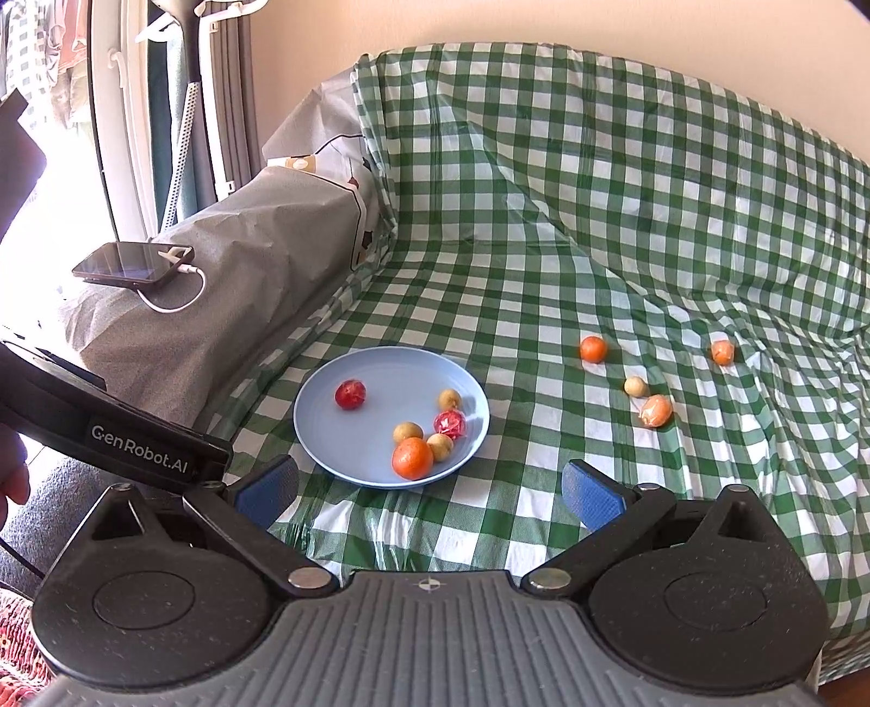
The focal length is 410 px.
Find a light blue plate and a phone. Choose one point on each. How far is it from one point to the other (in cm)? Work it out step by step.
Light blue plate: at (352, 442), depth ≈ 38.9 cm
Phone: at (134, 266), depth ≈ 33.6 cm
Gap in the image plane ≈ 29.7 cm
Depth gap = 38.9 - 33.6 = 5.3 cm
Distance = √(gap in the image plane² + depth gap²) = √(29.7² + 5.3²) = 30.2 cm
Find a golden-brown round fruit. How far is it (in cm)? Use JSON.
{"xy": [403, 430], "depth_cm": 38.1}
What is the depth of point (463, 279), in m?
0.666
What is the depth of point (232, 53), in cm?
73.1
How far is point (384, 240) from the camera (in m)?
0.685
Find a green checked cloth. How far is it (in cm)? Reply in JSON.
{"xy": [563, 194], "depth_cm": 65.2}
